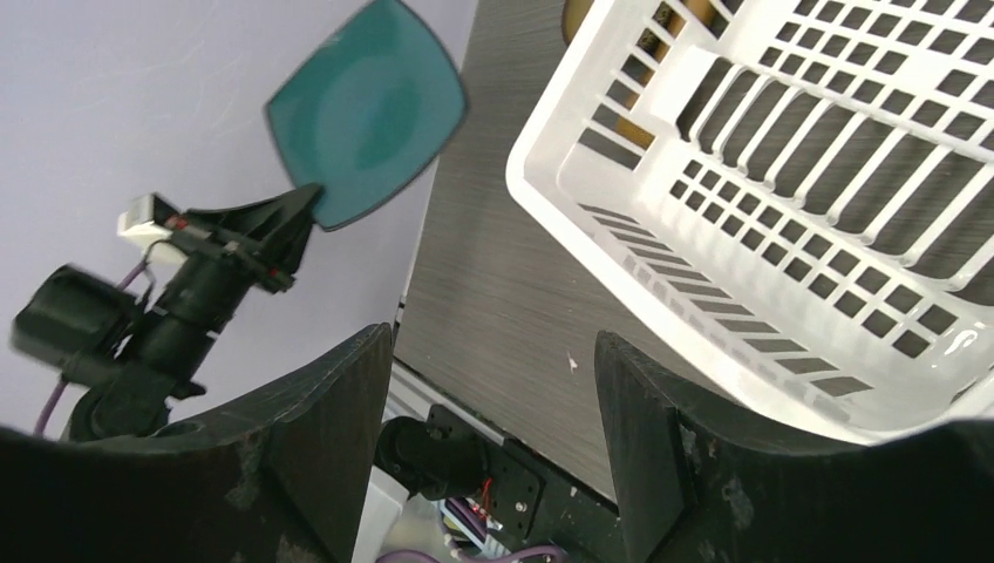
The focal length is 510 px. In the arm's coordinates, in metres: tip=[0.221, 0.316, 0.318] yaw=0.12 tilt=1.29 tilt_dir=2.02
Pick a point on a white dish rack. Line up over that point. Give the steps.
White dish rack: at (781, 231)
Spot straight below the gripper: (727, 371)
Offset right in the image ~ -0.008 m (measured in the arm's xy plane; from this camera angle, the point appears right of the landing spot)
Offset up in the image ~ 0.110 m
Image right, in the arm's axes = (cos(yaw), sin(yaw)) = (cos(0.12), sin(0.12)) = (0.993, 0.120)
Image up, in the arm's axes = (-sin(yaw), cos(yaw)) = (-0.120, 0.993)
Move = offset right * image right + offset up * image up = -0.008 * (0.993, 0.120) + 0.110 * (-0.120, 0.993) = (-0.021, 0.108) m
Goal = tip + move = (0.221, 0.316) + (-0.021, 0.108) = (0.200, 0.424) m
Length of the move = sqrt((-0.021)**2 + 0.108**2) = 0.110 m
Lined up before moving (within 0.02 m)? 0.110 >= 0.02, so no
